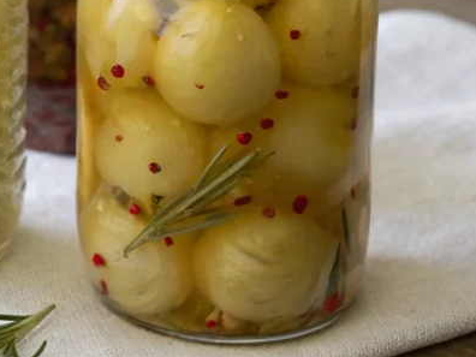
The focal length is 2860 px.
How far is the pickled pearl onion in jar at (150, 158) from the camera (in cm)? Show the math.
Opposite edges: (103, 109), (201, 173)
Physical span ≈ 3.4 cm
Apparent span = √((201 − 103)² + (173 − 109)²) = 117 px
Depth = focal length × physical span / apparent span = 2860 × 3.4 / 117 = 83.1 cm
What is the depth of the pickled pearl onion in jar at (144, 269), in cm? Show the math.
Opposite edges: (101, 187), (173, 311)
Physical span ≈ 4.3 cm
Apparent span = √((173 − 101)² + (311 − 187)²) = 143 px
Depth = focal length × physical span / apparent span = 2860 × 4.3 / 143 = 86.0 cm
